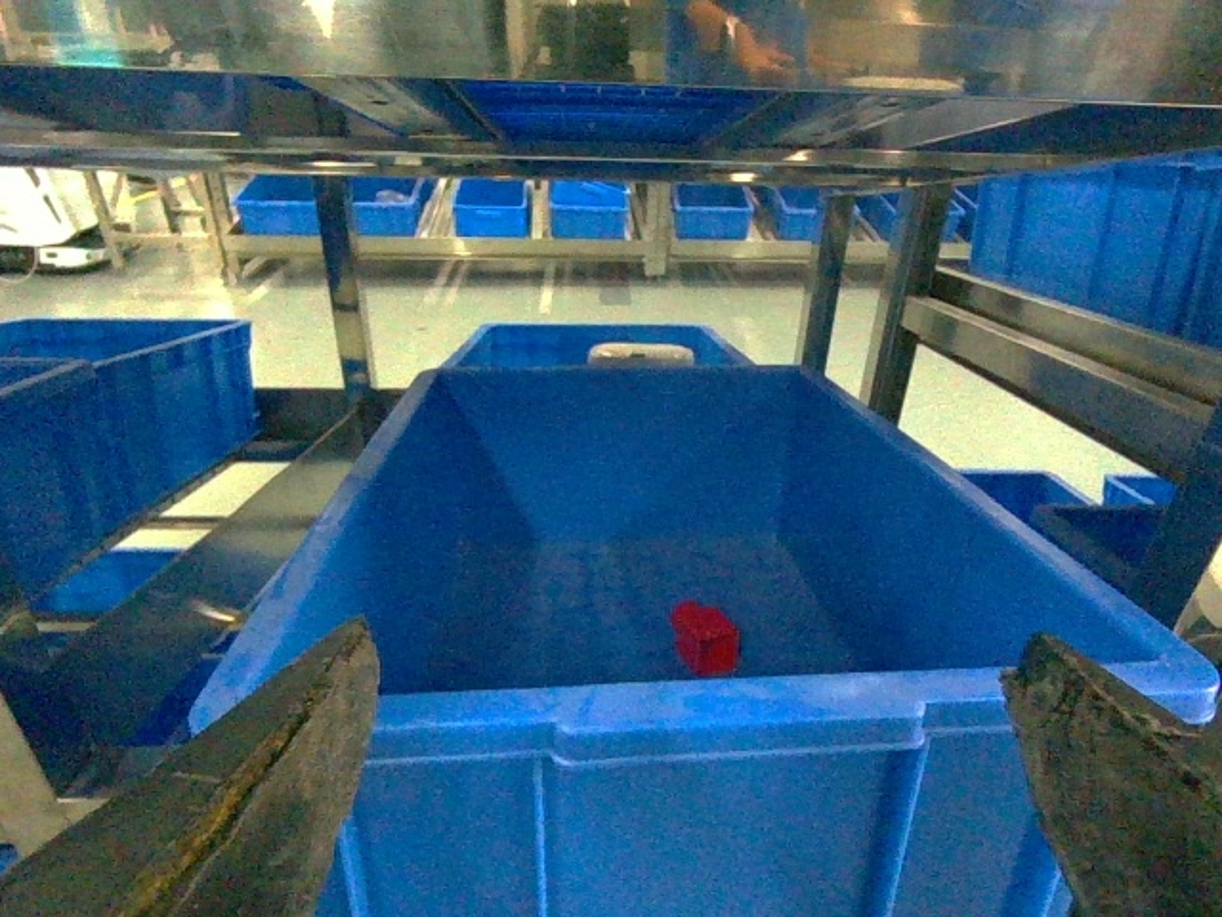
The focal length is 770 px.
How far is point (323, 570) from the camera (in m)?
0.338
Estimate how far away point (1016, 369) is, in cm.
78.3
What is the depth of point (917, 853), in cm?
28.3
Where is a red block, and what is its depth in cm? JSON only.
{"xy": [705, 640], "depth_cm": 53.4}
